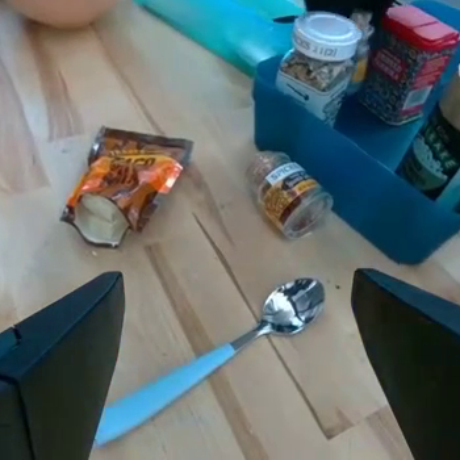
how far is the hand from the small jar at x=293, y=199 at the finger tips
18.1 centimeters

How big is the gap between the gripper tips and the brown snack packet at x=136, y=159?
23.7 centimeters

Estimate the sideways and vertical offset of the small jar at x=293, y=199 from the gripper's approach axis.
right by 4.5 centimeters, down by 3.1 centimeters

